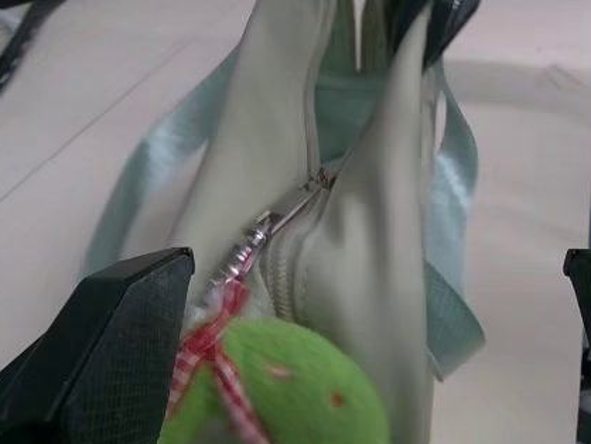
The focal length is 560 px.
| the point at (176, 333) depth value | 95 mm. |
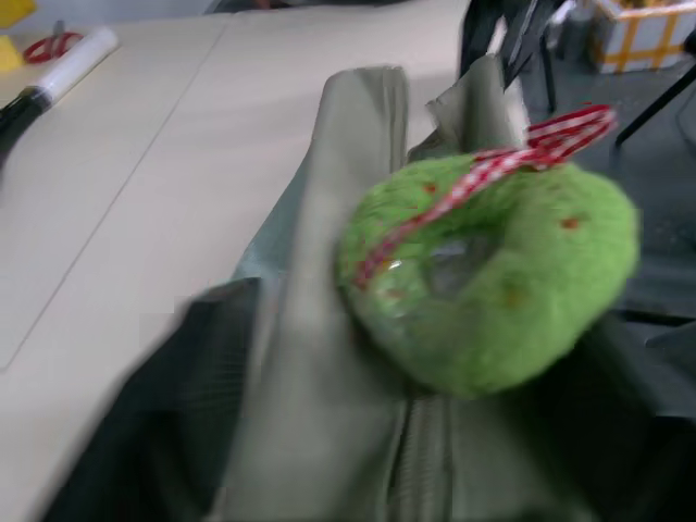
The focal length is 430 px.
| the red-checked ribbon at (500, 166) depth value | 77 mm. |
